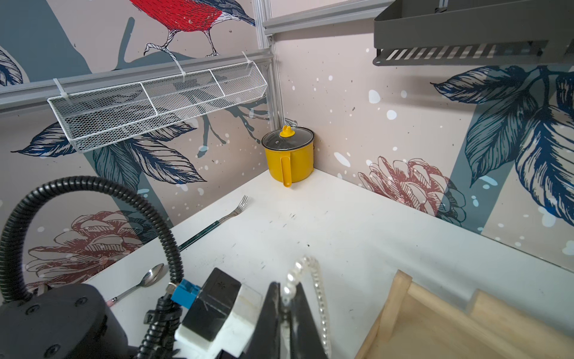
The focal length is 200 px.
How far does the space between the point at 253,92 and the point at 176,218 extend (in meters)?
0.433

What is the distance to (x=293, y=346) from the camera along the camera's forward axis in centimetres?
6.4

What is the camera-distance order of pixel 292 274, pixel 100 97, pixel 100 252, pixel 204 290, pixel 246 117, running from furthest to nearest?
pixel 246 117
pixel 100 252
pixel 100 97
pixel 204 290
pixel 292 274

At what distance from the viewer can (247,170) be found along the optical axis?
76.8cm

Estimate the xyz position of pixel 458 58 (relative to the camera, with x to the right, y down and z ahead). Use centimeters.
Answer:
(23.3, -14.9, 27.0)

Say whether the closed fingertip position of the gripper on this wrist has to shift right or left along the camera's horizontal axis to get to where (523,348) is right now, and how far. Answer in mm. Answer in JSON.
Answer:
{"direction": "right", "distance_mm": 124}

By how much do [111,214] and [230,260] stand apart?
0.335 meters

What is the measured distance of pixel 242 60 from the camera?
56.6cm

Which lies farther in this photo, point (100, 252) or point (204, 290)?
point (100, 252)

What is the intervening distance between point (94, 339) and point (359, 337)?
332 mm

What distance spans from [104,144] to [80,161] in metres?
0.104

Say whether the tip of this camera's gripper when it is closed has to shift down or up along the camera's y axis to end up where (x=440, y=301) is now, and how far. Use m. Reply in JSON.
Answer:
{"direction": "down", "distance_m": 0.068}

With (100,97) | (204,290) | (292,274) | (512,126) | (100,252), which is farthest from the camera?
(100,252)

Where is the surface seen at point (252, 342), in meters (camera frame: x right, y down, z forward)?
(-0.010, 0.048, 0.062)

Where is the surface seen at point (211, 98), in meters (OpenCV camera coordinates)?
(-0.189, -0.188, 0.515)

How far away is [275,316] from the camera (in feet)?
0.236

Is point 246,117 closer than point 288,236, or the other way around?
point 288,236

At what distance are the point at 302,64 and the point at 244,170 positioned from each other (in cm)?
38.9

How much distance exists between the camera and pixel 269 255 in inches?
17.87

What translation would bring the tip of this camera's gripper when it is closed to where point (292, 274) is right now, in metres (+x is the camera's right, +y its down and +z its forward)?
(0.003, -0.012, -0.009)

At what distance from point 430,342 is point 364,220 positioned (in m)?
0.244

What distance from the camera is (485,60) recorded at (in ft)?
0.824

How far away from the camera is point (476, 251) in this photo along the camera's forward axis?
406 mm

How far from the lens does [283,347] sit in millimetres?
80

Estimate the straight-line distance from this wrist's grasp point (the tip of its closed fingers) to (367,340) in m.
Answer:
0.287

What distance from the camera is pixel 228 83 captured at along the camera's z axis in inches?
22.73

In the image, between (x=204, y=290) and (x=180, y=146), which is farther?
(x=180, y=146)
